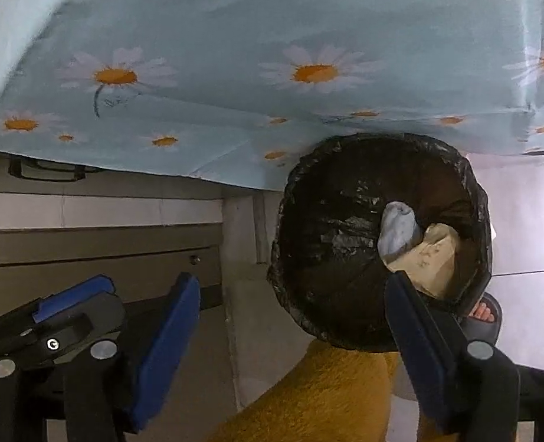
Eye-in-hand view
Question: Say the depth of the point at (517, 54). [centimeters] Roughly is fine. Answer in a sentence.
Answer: In this image, the depth of the point at (517, 54) is roughly 13 centimeters.

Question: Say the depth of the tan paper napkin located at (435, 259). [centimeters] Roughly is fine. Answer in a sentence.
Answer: In this image, the depth of the tan paper napkin located at (435, 259) is roughly 40 centimeters.

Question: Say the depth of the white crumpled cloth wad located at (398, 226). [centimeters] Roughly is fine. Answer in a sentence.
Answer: In this image, the depth of the white crumpled cloth wad located at (398, 226) is roughly 44 centimeters.

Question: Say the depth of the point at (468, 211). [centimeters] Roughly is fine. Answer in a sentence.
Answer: In this image, the depth of the point at (468, 211) is roughly 35 centimeters.

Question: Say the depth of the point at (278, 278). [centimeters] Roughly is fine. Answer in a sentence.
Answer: In this image, the depth of the point at (278, 278) is roughly 43 centimeters.

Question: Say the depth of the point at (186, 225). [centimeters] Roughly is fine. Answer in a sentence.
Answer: In this image, the depth of the point at (186, 225) is roughly 109 centimeters.

